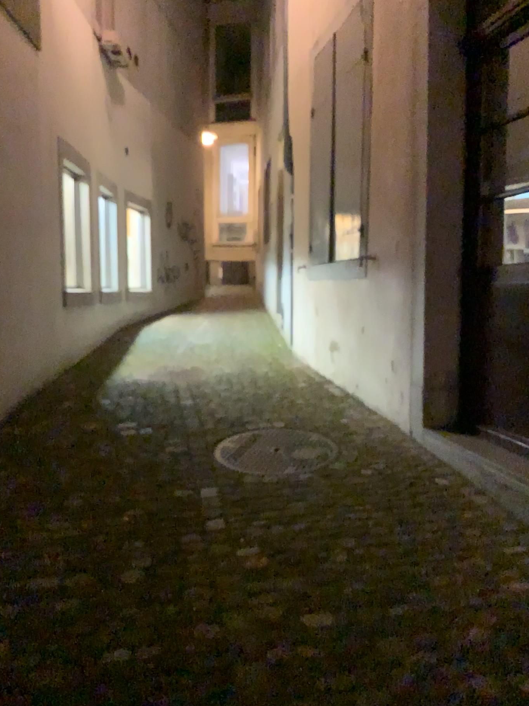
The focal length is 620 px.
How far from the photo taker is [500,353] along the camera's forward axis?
321cm

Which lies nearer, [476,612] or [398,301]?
[476,612]

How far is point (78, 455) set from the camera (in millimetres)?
3487

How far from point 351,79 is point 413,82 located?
147cm

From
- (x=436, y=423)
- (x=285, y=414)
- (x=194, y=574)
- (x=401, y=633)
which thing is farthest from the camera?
(x=285, y=414)

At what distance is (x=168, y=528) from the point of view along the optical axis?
2.66 metres

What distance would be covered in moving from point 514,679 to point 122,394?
3.49m

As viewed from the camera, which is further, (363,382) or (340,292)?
(340,292)

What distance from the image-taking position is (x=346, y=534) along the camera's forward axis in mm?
2584

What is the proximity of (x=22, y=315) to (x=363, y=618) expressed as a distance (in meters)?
3.26

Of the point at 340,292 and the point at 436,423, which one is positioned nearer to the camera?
the point at 436,423

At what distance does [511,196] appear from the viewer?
3.16 metres

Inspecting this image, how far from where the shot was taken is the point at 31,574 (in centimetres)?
230

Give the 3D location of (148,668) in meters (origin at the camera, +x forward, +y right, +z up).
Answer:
(1.82, -0.34, -0.92)

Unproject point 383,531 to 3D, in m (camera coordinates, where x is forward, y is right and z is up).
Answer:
(2.60, 0.50, -0.74)

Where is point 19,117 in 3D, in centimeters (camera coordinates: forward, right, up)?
(425, -166, 160)

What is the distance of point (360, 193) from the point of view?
14.6 ft

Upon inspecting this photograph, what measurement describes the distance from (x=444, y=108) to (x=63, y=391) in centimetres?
328

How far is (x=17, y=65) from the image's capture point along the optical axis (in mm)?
4226

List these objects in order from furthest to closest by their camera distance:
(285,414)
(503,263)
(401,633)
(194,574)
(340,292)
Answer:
1. (340,292)
2. (285,414)
3. (503,263)
4. (194,574)
5. (401,633)

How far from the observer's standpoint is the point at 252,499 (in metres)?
2.93

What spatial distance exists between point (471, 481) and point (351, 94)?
10.5 feet

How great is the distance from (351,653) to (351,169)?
373 centimetres
